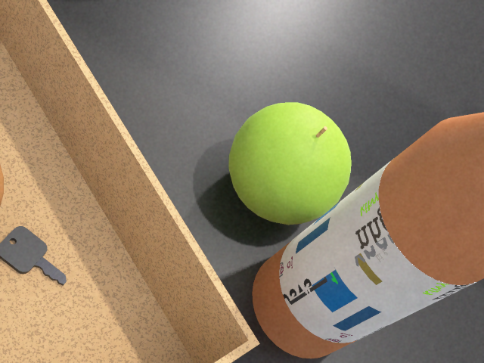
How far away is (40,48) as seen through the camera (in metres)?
0.44

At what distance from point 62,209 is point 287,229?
0.16 meters

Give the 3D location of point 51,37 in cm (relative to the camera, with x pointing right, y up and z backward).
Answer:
(-11.3, 8.5, -42.8)

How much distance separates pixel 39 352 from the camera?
40.5 centimetres

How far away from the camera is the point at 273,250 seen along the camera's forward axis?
505 mm

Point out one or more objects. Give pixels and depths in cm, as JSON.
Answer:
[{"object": "key", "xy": [28, 254], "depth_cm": 42.4}]

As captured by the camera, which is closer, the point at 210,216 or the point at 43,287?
the point at 43,287

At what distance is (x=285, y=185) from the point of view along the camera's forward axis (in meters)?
0.46

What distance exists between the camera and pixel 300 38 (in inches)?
24.11

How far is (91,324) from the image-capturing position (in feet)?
1.39

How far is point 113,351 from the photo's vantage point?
0.42 meters

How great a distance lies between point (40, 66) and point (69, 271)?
5.10 inches

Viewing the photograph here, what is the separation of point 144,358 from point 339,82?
0.30 metres

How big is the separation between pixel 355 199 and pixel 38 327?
0.19 metres

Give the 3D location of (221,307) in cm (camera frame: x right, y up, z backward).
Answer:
(-1.1, -6.8, -39.1)

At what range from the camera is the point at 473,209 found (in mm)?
318

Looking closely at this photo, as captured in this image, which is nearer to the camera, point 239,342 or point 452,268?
point 452,268

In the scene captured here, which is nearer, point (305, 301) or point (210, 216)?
point (305, 301)
